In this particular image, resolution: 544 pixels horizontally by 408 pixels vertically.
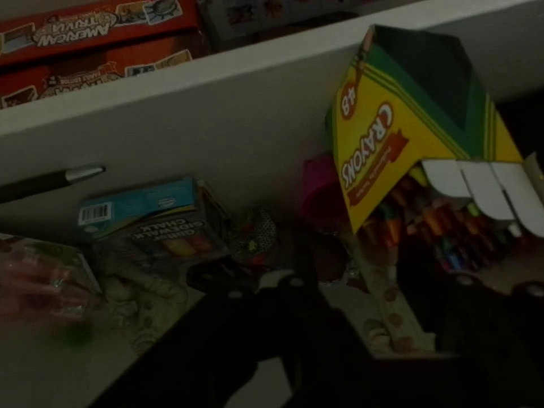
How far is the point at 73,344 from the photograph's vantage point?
54.7 centimetres

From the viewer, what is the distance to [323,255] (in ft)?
1.213

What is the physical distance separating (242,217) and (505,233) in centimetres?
20.5

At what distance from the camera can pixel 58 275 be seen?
1.081ft

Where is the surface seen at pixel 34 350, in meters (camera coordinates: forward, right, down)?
(0.497, -0.280, 0.173)

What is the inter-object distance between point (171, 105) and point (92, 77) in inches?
9.81

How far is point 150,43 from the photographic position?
17.27 inches

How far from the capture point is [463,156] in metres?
0.180

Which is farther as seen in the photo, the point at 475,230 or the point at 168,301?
the point at 168,301

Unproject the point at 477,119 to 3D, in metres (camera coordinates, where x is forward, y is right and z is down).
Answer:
(0.195, 0.098, -0.040)

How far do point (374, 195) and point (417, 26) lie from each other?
0.094 meters

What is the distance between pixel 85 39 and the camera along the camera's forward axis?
1.459 ft

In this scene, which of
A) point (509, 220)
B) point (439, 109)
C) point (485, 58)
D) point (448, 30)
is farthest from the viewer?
point (485, 58)

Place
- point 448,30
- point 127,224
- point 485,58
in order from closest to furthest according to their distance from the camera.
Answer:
point 448,30
point 485,58
point 127,224

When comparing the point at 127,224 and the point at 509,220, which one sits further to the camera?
the point at 127,224

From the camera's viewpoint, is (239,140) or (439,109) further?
(239,140)

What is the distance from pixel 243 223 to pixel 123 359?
0.359m

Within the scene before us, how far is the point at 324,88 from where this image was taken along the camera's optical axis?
0.245 meters

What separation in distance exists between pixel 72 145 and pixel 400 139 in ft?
0.634

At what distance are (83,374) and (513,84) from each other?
0.593m

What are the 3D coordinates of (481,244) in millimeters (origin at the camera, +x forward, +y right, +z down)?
(192, 98, 19)

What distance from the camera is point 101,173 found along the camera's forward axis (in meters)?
0.275

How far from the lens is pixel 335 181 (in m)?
0.277
